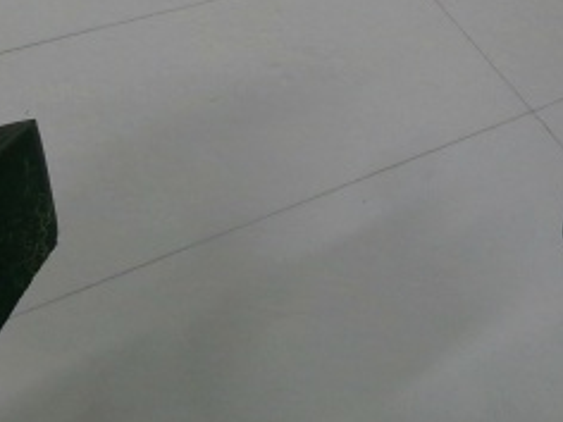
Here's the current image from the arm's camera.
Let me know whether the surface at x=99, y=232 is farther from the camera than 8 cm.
yes
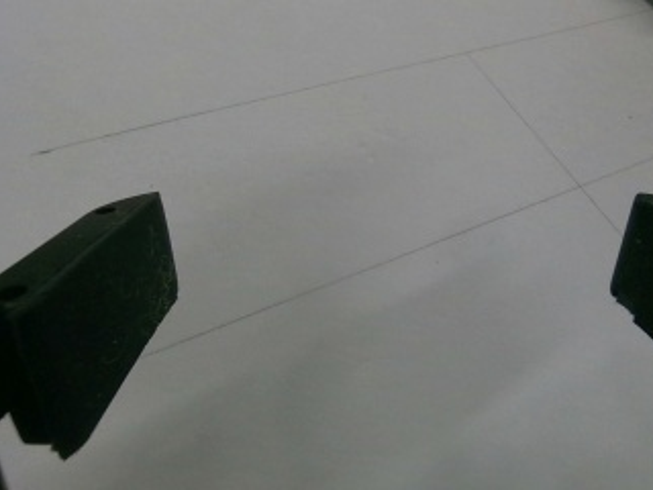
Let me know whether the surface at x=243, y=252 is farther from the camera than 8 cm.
yes
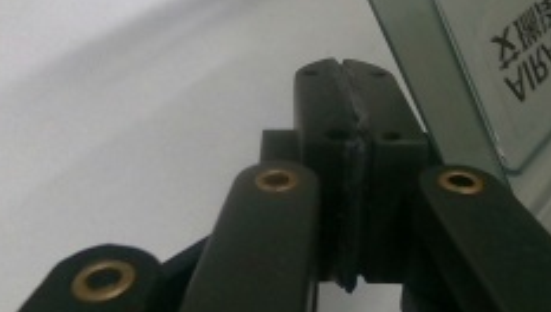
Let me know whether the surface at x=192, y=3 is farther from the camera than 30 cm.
no
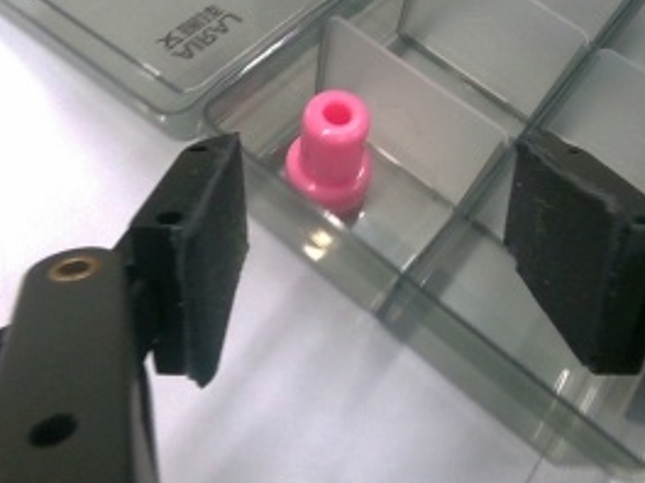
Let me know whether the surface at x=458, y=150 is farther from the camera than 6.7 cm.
yes
